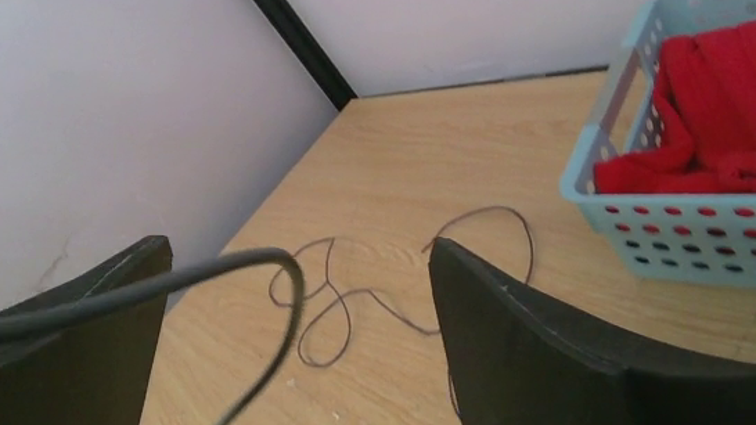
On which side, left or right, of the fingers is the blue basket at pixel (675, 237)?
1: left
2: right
2: right
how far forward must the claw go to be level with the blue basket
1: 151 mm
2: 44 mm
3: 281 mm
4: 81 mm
4: 81 mm
